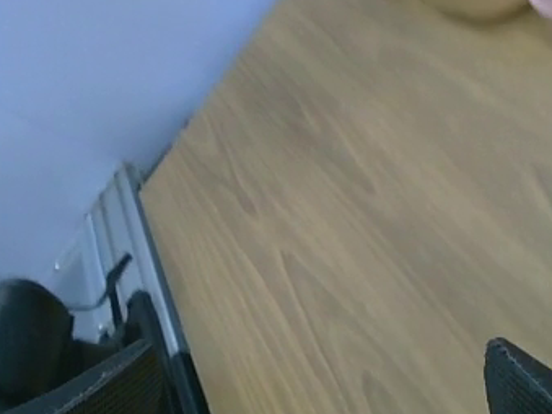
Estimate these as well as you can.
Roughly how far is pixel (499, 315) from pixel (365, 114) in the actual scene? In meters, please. Estimated: 0.183 meters.
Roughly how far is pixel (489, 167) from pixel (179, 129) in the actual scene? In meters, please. Estimated: 0.428 meters.
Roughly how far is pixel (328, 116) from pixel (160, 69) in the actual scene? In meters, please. Estimated: 0.257 meters.
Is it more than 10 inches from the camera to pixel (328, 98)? yep
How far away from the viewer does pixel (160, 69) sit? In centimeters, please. Roughly 65.3 centimeters from the viewpoint.
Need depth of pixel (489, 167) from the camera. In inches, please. Somewhere near 12.8 inches.
